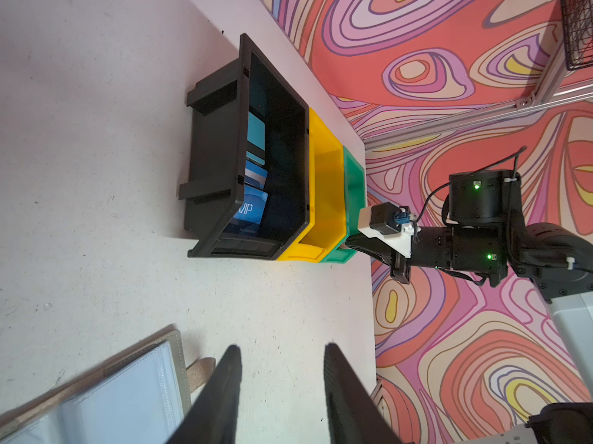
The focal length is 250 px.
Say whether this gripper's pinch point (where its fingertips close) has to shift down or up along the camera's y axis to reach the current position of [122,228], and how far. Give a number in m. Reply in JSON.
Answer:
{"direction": "up", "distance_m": 0.045}

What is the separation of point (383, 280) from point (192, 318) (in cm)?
71.5

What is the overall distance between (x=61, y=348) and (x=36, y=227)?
73 millimetres

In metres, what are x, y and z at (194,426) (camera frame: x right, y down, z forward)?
(-0.024, 0.045, 0.058)

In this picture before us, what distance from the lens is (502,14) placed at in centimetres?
48.2

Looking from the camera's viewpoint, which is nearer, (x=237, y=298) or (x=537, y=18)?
(x=237, y=298)

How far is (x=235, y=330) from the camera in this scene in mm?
281

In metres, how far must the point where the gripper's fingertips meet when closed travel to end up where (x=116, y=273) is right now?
0.155

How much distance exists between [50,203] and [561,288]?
1.619 feet

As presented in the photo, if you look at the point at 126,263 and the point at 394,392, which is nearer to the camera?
the point at 126,263

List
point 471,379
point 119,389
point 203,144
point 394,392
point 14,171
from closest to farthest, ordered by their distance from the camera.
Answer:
point 14,171 < point 119,389 < point 203,144 < point 471,379 < point 394,392

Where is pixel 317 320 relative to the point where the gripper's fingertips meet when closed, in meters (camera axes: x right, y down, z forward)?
(0.043, 0.119, 0.366)

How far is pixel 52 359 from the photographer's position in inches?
5.75

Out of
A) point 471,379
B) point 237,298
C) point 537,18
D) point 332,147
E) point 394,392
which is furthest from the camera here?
point 394,392

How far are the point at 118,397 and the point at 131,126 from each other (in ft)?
0.627

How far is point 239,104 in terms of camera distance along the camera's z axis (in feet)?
0.653

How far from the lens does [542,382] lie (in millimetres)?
628

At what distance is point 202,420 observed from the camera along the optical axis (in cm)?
6.0

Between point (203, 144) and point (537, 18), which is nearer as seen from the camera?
point (203, 144)

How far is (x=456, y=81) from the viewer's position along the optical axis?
0.643 metres

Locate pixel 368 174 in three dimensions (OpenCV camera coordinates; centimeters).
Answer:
(25.5, -16.1, 90.5)

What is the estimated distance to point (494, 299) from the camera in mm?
690

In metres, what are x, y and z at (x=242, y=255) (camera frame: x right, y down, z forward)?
(-0.056, 0.031, 0.252)

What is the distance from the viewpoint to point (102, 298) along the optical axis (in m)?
0.171

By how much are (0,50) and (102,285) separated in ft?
0.479

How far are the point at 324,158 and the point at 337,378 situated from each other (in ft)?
1.216

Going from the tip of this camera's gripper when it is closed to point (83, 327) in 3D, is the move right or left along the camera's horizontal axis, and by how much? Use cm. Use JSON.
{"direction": "left", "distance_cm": 13.8}
